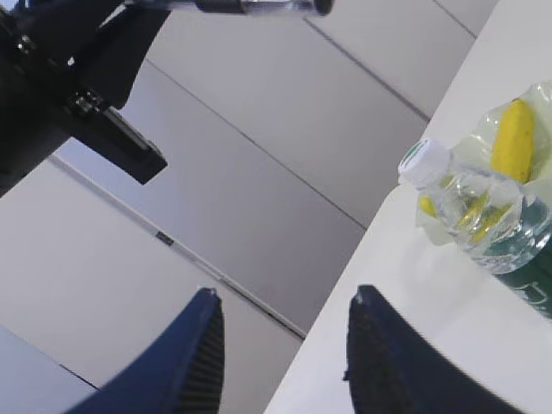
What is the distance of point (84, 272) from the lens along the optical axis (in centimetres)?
118.8

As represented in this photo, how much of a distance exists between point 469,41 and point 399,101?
305mm

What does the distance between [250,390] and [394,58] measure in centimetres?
102.1

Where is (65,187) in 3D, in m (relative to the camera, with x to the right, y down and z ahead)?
(-0.496, -0.047, 1.172)

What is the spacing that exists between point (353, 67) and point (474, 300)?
1181mm

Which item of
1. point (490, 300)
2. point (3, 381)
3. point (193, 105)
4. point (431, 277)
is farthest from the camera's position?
point (193, 105)

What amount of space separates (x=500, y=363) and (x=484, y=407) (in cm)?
37.3

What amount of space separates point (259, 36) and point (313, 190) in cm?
49.0

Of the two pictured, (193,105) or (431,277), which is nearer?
(431,277)

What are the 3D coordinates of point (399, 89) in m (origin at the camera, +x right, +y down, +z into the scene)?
(0.393, -0.374, 1.545)

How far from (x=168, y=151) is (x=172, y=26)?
377 mm

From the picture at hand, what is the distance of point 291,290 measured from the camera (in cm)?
133.3

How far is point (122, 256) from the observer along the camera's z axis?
120.1 centimetres

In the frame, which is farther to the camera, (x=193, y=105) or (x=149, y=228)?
(x=193, y=105)

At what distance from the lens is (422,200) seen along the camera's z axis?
508 millimetres

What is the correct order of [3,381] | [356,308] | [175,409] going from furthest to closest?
[3,381] > [356,308] > [175,409]

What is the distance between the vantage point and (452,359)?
0.451 metres

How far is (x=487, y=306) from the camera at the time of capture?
45.6cm

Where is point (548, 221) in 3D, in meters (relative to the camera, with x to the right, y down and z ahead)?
(0.176, 0.010, 0.314)

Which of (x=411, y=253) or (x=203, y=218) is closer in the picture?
(x=411, y=253)

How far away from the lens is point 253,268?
1.309 meters

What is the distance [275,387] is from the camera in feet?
4.060

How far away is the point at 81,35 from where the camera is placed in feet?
0.721
